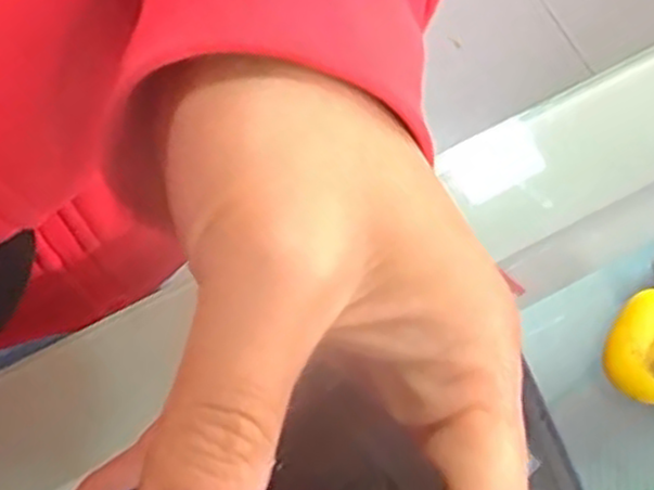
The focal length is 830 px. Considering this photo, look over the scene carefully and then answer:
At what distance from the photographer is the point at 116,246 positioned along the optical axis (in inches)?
12.83

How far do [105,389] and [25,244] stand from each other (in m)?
0.06

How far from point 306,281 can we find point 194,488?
3.6 cm

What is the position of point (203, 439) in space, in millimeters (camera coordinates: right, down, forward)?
(-19, 30, 127)

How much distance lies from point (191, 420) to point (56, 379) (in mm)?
187

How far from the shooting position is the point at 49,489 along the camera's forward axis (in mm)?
283

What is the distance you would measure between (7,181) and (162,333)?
128mm

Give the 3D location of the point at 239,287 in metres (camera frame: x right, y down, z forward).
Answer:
(-0.013, 0.007, 0.127)

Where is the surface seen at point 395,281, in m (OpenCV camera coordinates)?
(0.011, 0.006, 0.137)

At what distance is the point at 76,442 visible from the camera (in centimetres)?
29.1

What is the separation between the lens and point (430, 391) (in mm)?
141

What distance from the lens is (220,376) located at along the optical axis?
0.13 metres

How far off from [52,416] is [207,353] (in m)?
0.19

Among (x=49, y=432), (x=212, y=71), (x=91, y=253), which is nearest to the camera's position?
(x=212, y=71)

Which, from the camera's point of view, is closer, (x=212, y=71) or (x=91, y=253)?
(x=212, y=71)

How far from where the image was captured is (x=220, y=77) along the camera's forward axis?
0.14 metres

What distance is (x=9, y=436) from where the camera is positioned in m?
0.29

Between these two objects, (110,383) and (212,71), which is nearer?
(212,71)

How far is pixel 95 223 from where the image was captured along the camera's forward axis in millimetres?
315

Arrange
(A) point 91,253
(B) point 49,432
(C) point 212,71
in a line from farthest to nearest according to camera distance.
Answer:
(A) point 91,253
(B) point 49,432
(C) point 212,71

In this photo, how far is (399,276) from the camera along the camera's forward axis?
137 mm
